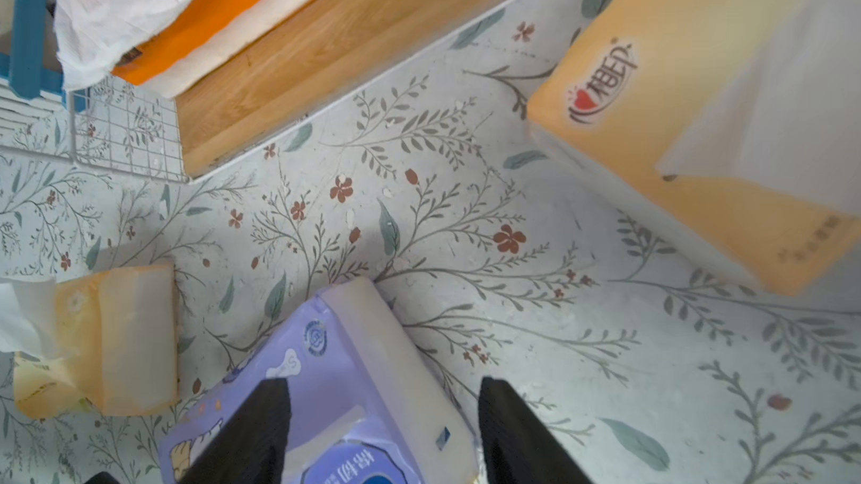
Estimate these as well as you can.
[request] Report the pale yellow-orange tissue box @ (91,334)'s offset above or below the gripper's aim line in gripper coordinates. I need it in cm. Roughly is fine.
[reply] Down 10 cm.
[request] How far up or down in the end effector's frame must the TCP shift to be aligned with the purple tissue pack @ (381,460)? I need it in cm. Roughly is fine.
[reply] Down 6 cm.
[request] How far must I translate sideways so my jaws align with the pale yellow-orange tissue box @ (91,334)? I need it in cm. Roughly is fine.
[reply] Left 20 cm.
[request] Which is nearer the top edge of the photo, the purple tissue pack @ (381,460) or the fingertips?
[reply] The fingertips.
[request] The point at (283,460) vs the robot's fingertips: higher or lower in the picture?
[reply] Lower.
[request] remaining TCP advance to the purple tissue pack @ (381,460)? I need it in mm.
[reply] 22 mm.
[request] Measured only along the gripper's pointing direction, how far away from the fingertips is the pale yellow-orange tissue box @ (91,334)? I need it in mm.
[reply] 113 mm.
